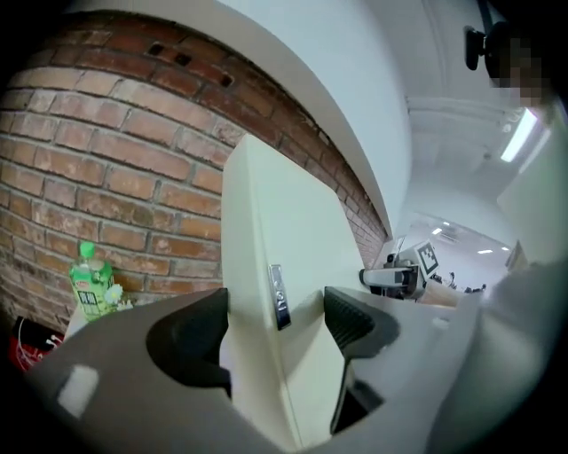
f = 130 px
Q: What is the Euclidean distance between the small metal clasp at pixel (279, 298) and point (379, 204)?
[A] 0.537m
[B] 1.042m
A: B
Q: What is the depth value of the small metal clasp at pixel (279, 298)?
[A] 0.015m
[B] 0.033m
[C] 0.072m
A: C
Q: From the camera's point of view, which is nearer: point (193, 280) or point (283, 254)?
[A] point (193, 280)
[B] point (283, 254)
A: B
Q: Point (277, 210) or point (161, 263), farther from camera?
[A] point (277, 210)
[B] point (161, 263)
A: B
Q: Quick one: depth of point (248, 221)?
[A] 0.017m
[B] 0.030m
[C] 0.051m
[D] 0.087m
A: D
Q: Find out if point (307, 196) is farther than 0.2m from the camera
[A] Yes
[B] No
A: B
